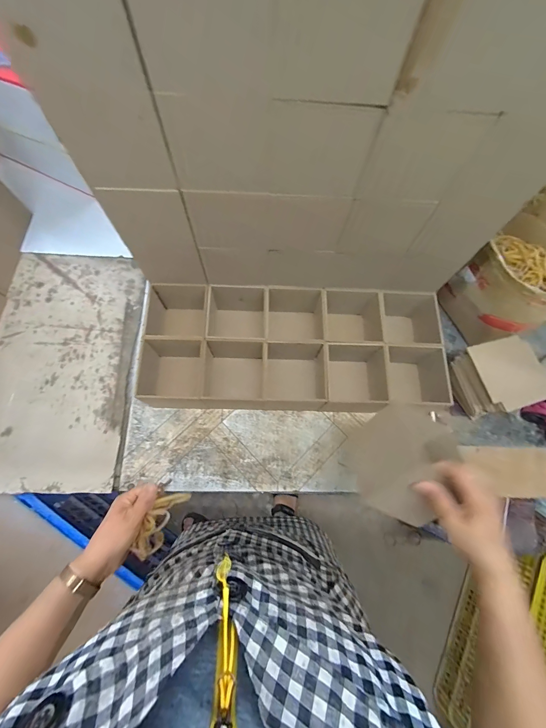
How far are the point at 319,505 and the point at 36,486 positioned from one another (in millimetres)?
1077

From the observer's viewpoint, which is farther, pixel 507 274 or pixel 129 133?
pixel 507 274

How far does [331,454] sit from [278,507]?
0.678 m

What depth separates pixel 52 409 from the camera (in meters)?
0.631

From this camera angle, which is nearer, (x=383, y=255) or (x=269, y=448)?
(x=383, y=255)

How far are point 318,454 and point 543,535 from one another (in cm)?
124.2

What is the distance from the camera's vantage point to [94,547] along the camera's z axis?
384 millimetres

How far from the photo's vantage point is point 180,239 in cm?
52.1

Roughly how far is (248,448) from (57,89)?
22.22 inches

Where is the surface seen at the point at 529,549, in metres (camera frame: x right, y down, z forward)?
(0.783, 0.567, 0.944)

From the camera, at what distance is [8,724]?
17.7cm

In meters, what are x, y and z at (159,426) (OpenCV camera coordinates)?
(-0.228, 0.127, 0.623)

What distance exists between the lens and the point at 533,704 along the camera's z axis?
0.282 metres

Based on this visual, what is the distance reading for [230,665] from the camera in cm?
19.9

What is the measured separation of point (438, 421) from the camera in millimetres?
625

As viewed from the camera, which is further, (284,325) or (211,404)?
(284,325)

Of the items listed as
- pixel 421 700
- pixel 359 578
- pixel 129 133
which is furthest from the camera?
pixel 359 578

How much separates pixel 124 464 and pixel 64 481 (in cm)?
11.7

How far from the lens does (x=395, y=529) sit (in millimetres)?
1261

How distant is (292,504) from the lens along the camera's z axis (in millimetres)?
1186

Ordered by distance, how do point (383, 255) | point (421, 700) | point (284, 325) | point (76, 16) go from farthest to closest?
point (284, 325)
point (383, 255)
point (76, 16)
point (421, 700)

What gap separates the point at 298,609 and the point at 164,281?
20.90 inches

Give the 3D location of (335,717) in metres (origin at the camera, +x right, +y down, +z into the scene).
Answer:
(0.037, 0.209, 0.183)
